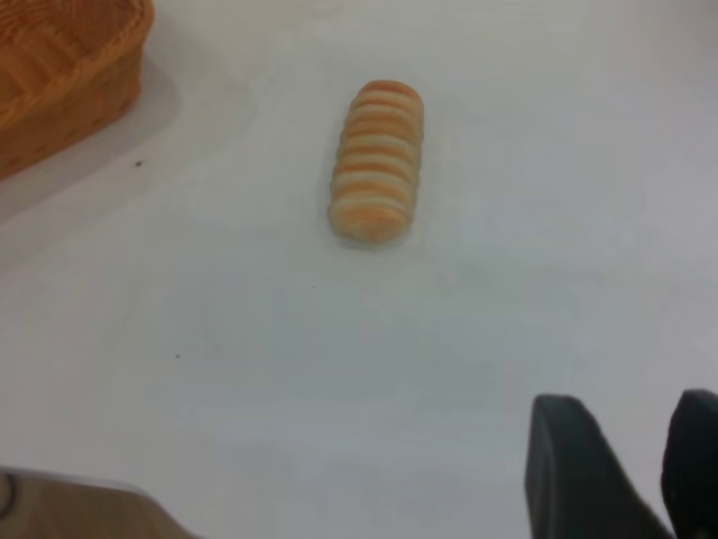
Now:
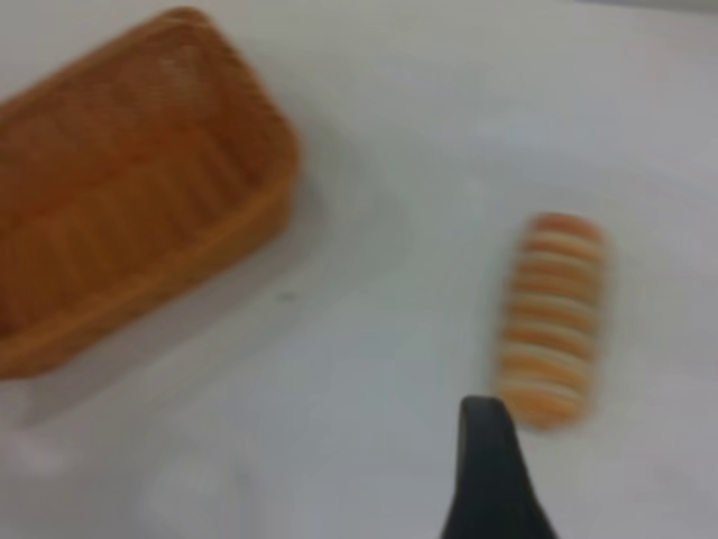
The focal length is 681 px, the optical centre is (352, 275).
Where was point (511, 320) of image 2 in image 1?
[343, 160]
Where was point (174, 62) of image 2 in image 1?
out of view
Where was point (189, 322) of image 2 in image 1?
[44, 188]
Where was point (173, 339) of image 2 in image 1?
[28, 202]
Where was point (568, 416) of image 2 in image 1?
[396, 223]
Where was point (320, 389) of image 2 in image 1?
[180, 233]
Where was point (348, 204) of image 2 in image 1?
[197, 88]
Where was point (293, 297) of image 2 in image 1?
[149, 162]
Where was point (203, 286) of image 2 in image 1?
[57, 157]
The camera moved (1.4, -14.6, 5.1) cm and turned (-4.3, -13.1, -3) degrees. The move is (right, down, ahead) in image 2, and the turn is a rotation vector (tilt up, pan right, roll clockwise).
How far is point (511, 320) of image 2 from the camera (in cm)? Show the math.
Same point in image 1: (343, 160)
Lens distortion: small
With the camera's turn undone = (343, 160) rotated by (4.3, 13.1, 3) degrees = (510, 107)
Parallax in y = 107 − 320 = -213 px
Pixels from centre = 107 − 275 = -168 px
Depth = (focal length × move down − pixels from centre × move ahead) / parallax = (681 × (-14.6) − (-168) × 5.1) / (-213) = (-9942.6 − (-856.8)) / (-213) = -9085.8 / (-213) = 42.7 cm
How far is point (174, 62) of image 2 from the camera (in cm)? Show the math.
Same point in image 1: out of view, so can't triangulate
Estimated depth ≈ 50.0 cm
